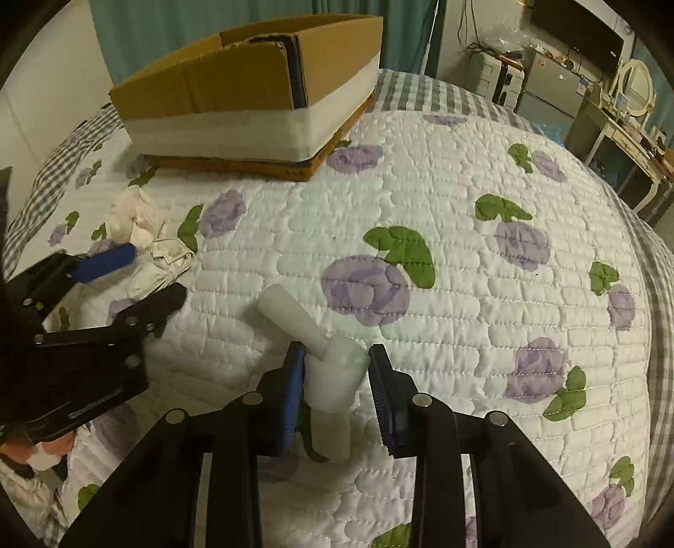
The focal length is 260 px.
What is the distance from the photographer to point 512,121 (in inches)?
8.44

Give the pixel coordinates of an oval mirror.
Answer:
[632,101]

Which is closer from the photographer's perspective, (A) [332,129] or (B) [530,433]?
(B) [530,433]

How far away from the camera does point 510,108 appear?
0.979 m

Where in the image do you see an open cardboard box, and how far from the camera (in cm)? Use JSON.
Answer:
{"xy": [253, 89], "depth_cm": 11.4}

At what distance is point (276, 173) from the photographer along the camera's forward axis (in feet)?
0.592

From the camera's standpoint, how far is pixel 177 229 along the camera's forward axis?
184 millimetres

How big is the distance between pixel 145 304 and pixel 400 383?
5.48 inches

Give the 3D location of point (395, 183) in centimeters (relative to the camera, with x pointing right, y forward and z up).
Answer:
(4.2, 17.2, 7.0)

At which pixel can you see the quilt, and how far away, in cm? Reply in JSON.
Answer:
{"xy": [442, 211], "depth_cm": 15.8}

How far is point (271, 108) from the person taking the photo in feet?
0.413

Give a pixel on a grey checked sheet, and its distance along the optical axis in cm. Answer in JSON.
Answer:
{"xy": [421, 93], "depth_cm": 23.4}

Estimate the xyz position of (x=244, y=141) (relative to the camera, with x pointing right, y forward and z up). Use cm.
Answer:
(-6.3, 15.3, 9.7)

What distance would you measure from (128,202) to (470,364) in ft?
0.891

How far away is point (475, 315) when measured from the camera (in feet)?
0.419

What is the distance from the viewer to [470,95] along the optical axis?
9.28 inches

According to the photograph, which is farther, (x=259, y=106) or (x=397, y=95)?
(x=397, y=95)

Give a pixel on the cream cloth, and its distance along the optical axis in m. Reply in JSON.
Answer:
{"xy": [133, 215], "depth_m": 0.163}

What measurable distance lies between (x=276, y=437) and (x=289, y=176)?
17.1 cm

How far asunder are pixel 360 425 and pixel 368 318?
5.6 cm

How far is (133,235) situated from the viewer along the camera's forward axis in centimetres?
17.0
